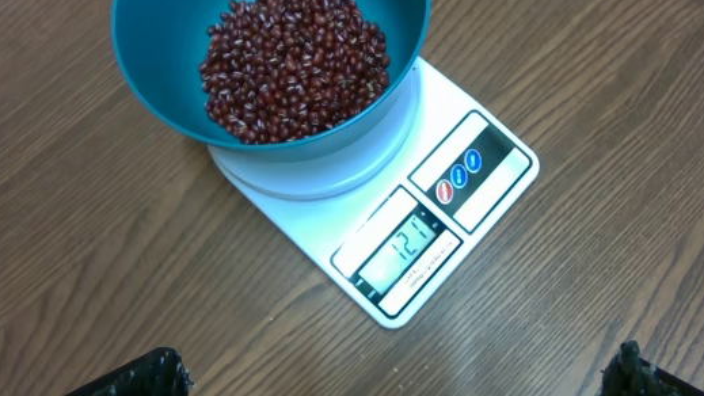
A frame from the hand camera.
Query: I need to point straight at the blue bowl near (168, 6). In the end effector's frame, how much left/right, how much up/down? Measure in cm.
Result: 13.8 cm to the left, 7.2 cm up
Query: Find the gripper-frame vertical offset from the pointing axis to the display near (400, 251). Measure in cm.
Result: 6.9 cm down
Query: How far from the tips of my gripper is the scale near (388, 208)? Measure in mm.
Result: 191 mm
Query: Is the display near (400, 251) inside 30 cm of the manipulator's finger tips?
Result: yes
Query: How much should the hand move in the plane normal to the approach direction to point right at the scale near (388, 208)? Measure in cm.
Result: 0.8 cm to the left, 4.6 cm down
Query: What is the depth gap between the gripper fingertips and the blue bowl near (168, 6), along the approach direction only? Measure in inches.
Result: 8.6 in
